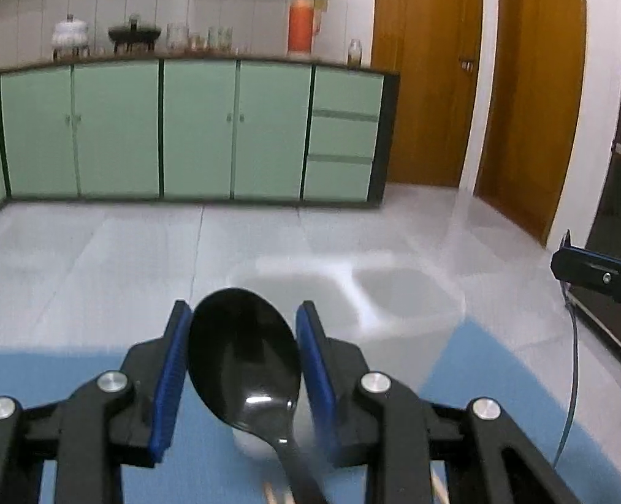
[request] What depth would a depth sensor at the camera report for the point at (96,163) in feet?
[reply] Around 5.5 feet.
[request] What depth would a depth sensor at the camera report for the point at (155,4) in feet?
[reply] Around 5.9 feet.
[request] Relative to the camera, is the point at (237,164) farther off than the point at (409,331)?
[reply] Yes.
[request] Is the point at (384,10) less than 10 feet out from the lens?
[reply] Yes.
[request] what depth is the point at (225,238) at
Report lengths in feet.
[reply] Around 5.4 feet.
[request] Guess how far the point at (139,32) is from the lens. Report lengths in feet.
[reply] Around 5.2 feet.
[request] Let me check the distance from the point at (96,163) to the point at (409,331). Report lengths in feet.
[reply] Around 6.4 feet.
